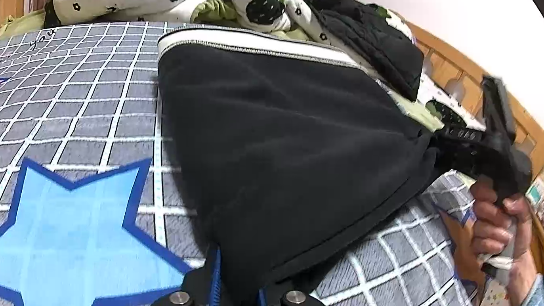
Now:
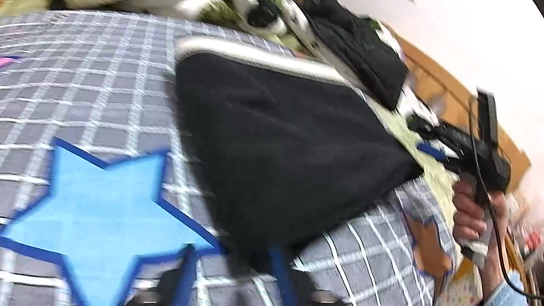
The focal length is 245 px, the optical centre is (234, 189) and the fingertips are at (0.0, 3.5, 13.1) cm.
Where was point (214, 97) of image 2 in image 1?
[202, 93]
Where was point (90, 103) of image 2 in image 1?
[68, 117]
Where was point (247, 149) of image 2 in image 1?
[239, 148]
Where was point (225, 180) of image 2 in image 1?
[210, 191]
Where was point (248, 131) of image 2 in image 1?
[242, 126]
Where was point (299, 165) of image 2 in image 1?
[303, 160]
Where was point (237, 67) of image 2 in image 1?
[229, 56]
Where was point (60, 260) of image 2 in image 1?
[16, 298]
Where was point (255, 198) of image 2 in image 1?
[246, 208]
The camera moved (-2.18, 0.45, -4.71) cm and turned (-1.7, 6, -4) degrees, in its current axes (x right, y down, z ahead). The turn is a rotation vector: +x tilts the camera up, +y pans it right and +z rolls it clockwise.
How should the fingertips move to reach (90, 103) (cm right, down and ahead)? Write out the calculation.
Match in image 1: (68, 117)
Lens distortion: too large to triangulate
Depth by eye ≈ 21.8 cm
Right of the camera ≈ -15.6 cm
Down from the camera ≈ -9.2 cm
From the fingertips = (right, down, depth) - fingertips = (-15.6, -9.2, 21.8) - (0.0, 3.5, 13.1) = (-15.6, -12.7, 8.7) cm
Between the fingers? no
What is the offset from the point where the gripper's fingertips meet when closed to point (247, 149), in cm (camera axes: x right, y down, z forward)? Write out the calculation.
Match in image 1: (239, 148)
Lens distortion: small
Without the rotation = (239, 148) rotated by (1.7, -6, 4) degrees = (216, 140)
Shift in x = 216 - 247 = -31 px
Pixels from centre = 216 - 234 = -18 px
Depth = (focal length · move right - pixels from centre · move ahead) / shift = (245 · (-2.18) - (-18) · (-4.71)) / (-31) = (-534.1 - 84.78) / (-31) = -618.88 / (-31) = 20.0 cm
Right of the camera = (x - centre x) · depth / focal length = (247 - 234) · 20.0 / 245 = 1.1 cm
Down from the camera = (y - centre y) · depth / focal length = (149 - 189) · 20.0 / 245 = -3.3 cm
From the fingertips = (right, down, depth) - fingertips = (1.1, -3.3, 20.0) - (0.0, 3.5, 13.1) = (1.1, -6.8, 6.9) cm
Between the fingers? no
